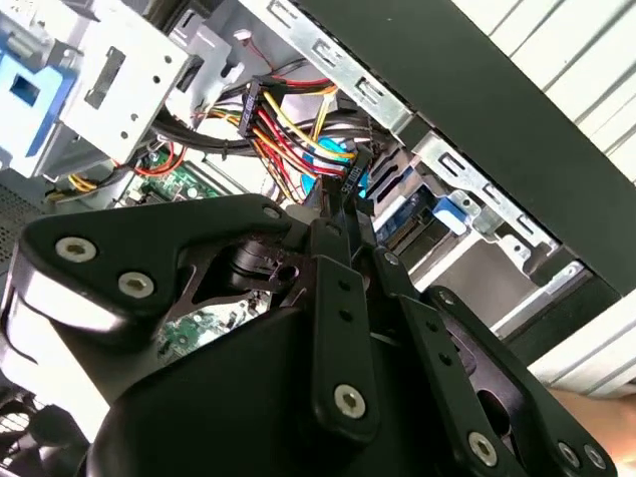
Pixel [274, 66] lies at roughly 12 in from the camera.
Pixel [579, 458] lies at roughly 3 in from the camera.
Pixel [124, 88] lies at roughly 7 in from the camera.
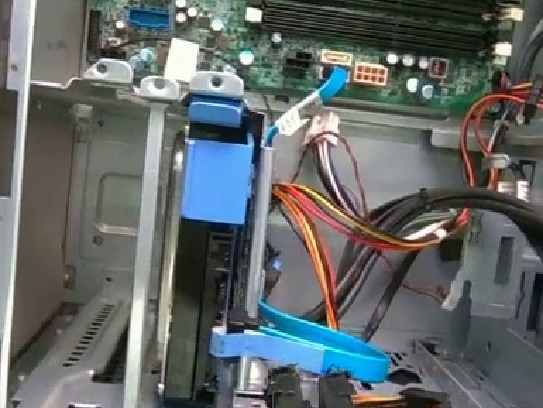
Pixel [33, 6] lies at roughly 6 in from the camera.
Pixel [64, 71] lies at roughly 11 in from the camera.
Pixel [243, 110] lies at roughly 7 in from the camera.
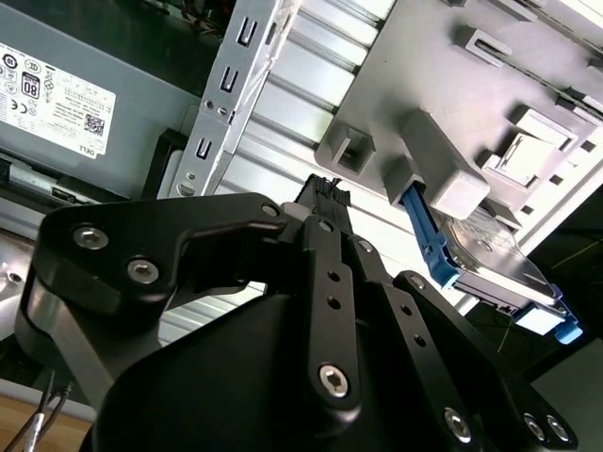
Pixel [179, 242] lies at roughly 3 in from the camera.
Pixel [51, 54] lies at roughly 7 in from the camera.
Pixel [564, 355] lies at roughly 62 in from the camera.
